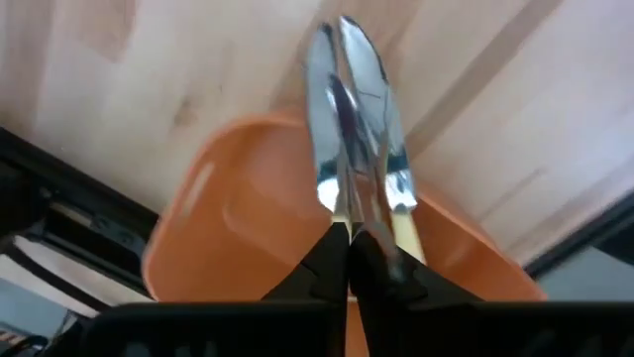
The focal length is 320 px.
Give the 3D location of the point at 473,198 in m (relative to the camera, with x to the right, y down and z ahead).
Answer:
(0.109, 0.012, 0.228)

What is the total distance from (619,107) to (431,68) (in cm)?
11.5

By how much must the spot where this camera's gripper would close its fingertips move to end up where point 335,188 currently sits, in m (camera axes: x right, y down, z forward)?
(-0.005, -0.016, 0.005)

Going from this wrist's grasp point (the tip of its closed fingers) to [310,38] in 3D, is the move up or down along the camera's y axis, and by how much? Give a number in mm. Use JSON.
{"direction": "up", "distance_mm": 102}

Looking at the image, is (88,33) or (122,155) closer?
(88,33)

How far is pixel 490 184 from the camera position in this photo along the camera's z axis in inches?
8.71

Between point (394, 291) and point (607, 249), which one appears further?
point (607, 249)

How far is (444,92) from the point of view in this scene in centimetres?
19.4

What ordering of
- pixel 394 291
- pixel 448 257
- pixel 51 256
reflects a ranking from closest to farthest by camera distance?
pixel 394 291 → pixel 448 257 → pixel 51 256

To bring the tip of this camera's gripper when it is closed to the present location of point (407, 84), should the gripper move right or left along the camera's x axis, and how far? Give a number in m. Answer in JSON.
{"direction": "right", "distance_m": 0.043}

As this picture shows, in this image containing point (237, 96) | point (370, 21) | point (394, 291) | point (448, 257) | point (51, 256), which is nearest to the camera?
point (394, 291)

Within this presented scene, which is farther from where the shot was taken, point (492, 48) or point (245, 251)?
point (245, 251)

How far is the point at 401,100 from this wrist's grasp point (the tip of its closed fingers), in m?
0.120

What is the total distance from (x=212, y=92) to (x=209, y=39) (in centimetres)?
3.2

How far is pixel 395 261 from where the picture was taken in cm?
7.5

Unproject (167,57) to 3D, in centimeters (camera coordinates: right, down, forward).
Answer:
(-9.4, -7.7, 19.8)

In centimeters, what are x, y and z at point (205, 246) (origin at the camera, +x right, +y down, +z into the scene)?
(-7.8, 4.4, 21.9)

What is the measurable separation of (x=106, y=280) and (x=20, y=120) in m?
0.148

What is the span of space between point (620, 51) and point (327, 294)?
0.221 meters

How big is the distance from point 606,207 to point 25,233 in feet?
1.404

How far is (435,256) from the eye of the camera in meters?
0.238

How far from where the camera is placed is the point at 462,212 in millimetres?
223

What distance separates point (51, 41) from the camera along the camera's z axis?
19.9 centimetres

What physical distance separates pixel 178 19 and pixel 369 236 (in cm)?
17.5

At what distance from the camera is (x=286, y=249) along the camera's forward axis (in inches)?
9.96

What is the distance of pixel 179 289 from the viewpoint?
196mm

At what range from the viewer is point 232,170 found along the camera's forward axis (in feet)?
0.734
